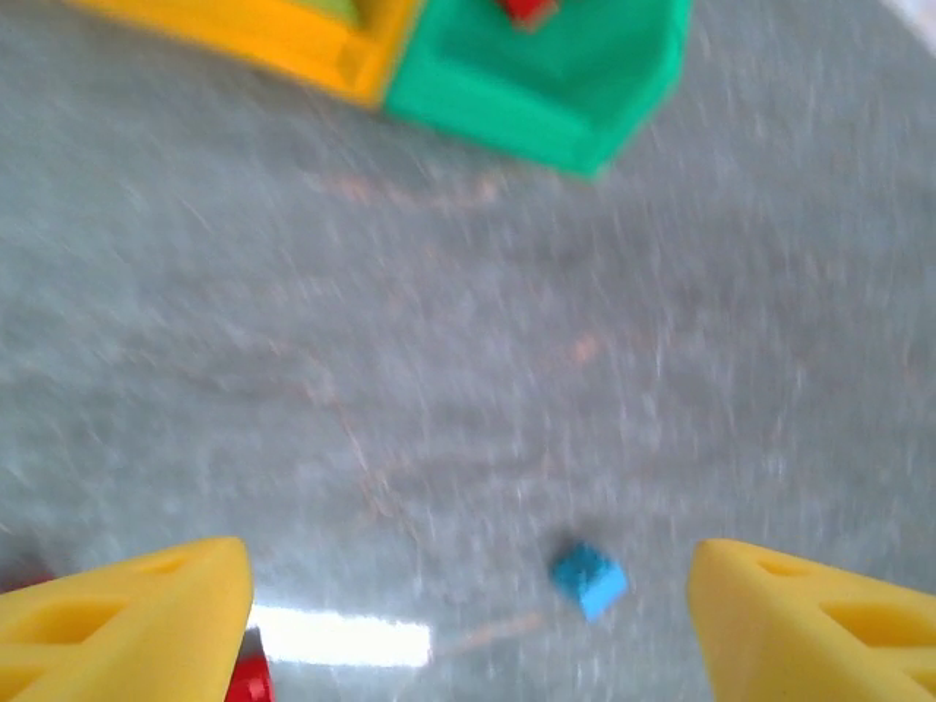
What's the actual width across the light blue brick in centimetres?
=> 4 centimeters
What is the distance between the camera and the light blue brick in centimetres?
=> 33 centimeters
